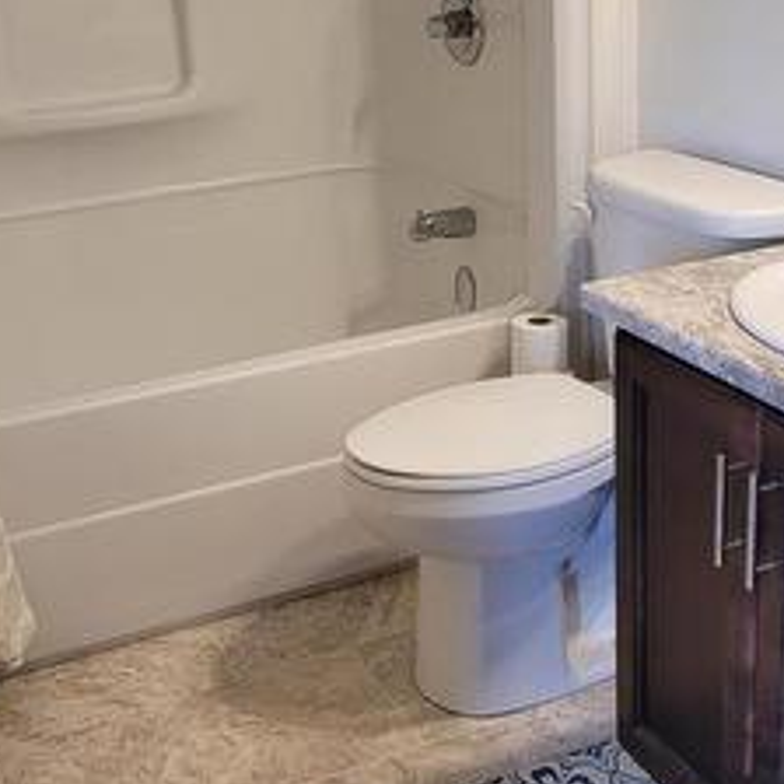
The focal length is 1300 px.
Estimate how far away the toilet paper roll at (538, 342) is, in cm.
234.0
